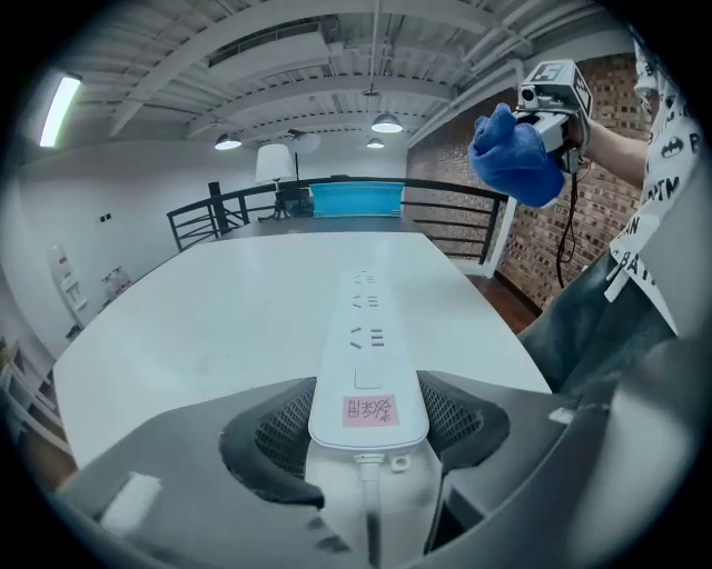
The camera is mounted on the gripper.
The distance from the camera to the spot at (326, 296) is 0.21 m.
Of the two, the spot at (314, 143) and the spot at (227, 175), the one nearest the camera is the spot at (227, 175).
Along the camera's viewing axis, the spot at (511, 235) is 1.42 m out.
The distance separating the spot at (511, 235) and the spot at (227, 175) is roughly 5.70 m.
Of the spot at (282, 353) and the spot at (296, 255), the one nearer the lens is the spot at (282, 353).
